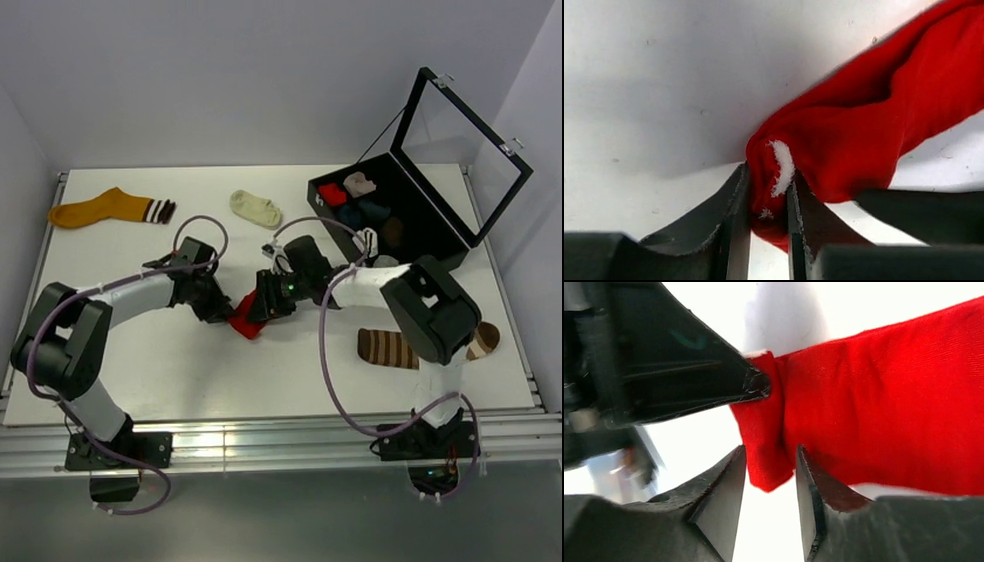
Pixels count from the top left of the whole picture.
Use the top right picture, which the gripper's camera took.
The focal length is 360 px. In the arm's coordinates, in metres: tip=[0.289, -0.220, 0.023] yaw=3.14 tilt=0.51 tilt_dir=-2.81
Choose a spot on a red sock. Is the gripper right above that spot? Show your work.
Red sock: at (906, 92)
Where the gripper would land: (771, 174)
Offset right in the picture ≈ 0.063 m
Offset up in the picture ≈ 0.024 m
Picture right, in the arm's axes = (cos(yaw), sin(yaw)) = (cos(3.14), sin(3.14)) = (-1.000, 0.002)
Picture up, in the arm's axes = (-sin(yaw), cos(yaw)) = (-0.002, -1.000)
Move = offset right × picture right + offset up × picture up = 0.063 × (-1.000, 0.002) + 0.024 × (-0.002, -1.000) = (-0.063, -0.024) m
New position = tip + move = (0.289, -0.220) + (-0.063, -0.024) = (0.226, -0.244) m
Distance to move = √((-0.063)² + (-0.024)²) = 0.067 m
Lined up (within 0.02 m)? 0.067 ≥ 0.02, so no
